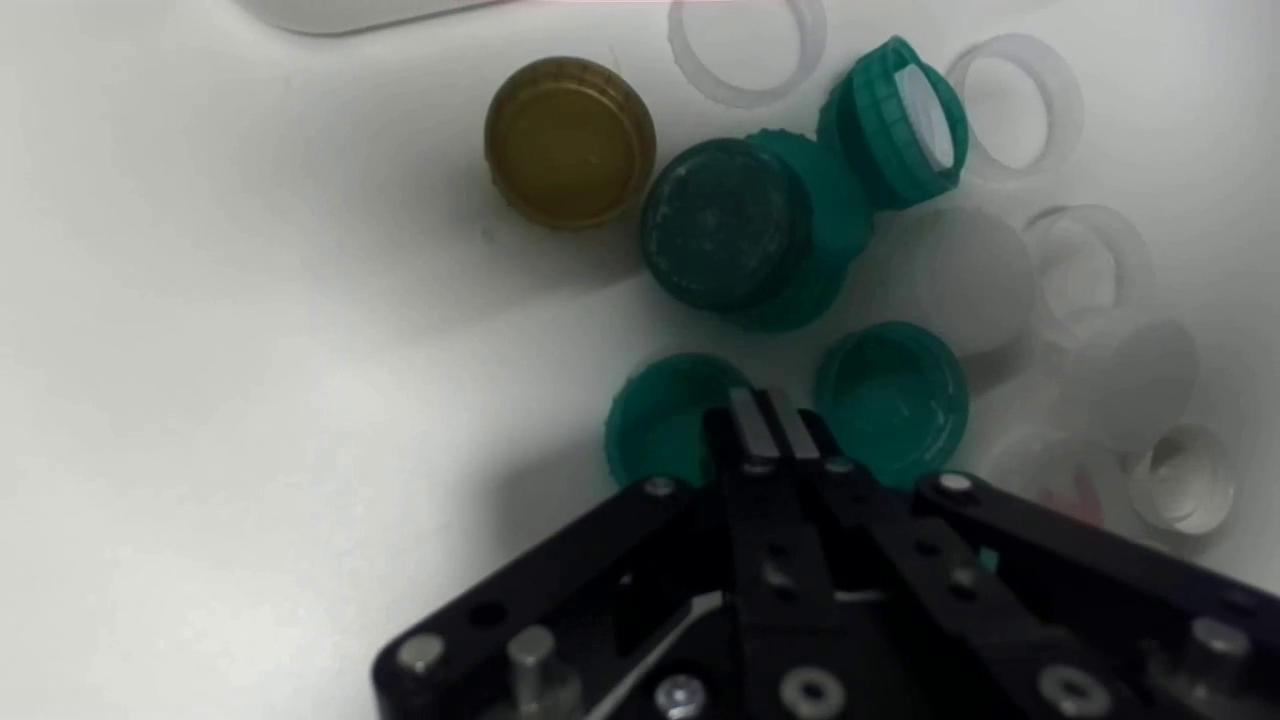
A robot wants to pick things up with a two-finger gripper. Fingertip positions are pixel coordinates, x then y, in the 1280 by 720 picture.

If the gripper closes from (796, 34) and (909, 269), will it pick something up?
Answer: Yes

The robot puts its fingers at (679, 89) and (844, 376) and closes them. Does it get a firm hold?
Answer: Yes

